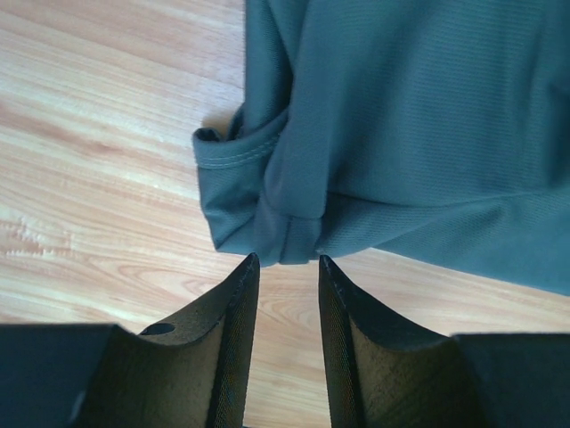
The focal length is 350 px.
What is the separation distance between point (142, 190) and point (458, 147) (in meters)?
0.156

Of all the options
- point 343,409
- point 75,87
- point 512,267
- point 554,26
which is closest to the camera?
point 343,409

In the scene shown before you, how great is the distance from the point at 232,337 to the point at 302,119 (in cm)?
9.3

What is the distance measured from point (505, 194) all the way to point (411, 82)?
6.7 centimetres

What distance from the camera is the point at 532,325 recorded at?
0.704 feet

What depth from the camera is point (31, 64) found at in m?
0.153

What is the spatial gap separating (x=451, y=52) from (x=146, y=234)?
17.7 cm

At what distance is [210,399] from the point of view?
0.198 feet

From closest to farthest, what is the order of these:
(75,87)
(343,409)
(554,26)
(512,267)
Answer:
(343,409) < (554,26) < (75,87) < (512,267)

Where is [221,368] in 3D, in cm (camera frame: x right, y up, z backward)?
(-1.3, -2.9, -6.5)

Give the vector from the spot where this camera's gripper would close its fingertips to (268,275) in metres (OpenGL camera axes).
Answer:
(-0.013, -0.016, -0.063)

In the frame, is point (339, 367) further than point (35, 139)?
No

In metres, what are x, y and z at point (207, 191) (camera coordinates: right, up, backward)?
(-0.041, 0.012, -0.170)

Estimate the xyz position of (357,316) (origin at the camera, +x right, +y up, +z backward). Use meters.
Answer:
(0.016, -0.024, -0.083)

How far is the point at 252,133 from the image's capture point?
0.152 meters

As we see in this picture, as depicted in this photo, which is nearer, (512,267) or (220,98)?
(220,98)

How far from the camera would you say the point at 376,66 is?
13.5cm

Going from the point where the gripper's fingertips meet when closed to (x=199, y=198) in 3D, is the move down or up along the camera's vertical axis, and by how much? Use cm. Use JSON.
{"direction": "up", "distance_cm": 3.0}

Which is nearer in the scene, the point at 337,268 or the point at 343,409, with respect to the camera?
the point at 343,409

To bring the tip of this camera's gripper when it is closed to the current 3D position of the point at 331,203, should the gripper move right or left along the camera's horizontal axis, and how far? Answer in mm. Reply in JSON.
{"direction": "right", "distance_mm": 20}

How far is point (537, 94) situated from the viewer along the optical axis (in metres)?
0.133

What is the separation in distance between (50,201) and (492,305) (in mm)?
266

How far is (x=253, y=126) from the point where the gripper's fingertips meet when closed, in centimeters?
6.2

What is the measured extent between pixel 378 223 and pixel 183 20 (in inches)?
4.66

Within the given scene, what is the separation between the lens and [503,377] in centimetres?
3.0

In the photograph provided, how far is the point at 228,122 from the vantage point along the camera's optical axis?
160mm

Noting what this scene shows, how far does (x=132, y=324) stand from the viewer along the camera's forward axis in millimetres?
251
